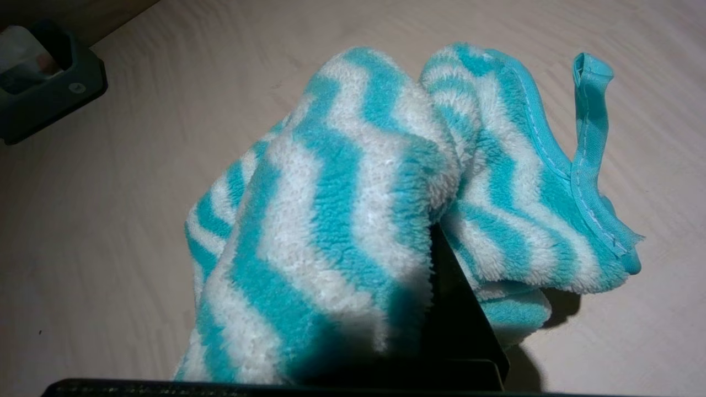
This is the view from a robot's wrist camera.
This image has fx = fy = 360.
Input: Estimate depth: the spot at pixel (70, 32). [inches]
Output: The spot at pixel (70, 32) sits about 13.0 inches away.
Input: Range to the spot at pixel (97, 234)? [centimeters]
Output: It's 29.2 centimeters away.
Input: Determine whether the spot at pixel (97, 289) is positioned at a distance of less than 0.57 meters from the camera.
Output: Yes
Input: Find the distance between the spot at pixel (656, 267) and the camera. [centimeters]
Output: I'd say 19.9 centimeters.
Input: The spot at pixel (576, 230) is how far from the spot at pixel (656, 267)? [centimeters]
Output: Best guess: 12.7 centimeters.
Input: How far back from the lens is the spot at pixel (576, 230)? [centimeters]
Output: It's about 12.0 centimeters away.
